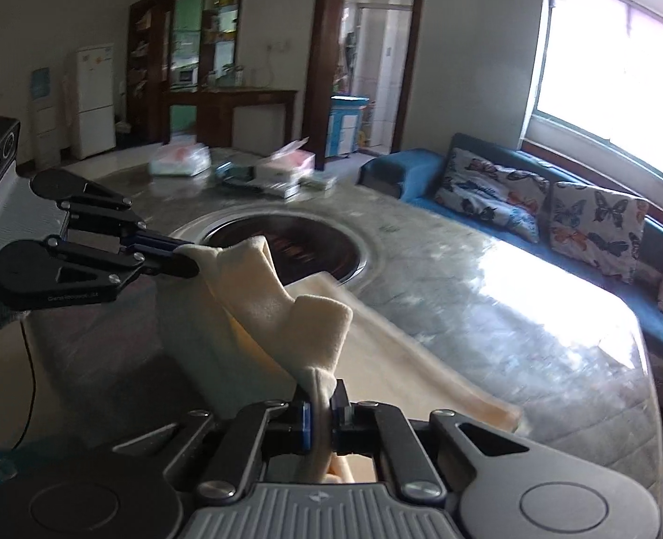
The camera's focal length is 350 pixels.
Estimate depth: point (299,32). About 2.32m
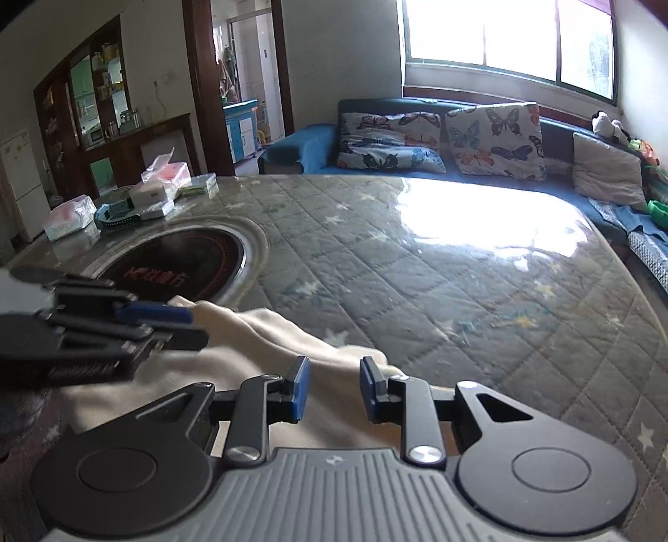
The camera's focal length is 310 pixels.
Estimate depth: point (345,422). About 0.15m
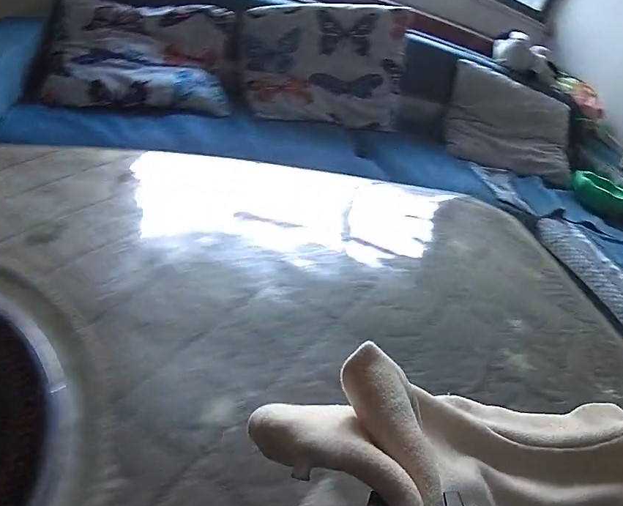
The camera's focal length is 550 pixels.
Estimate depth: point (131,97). About 1.52m
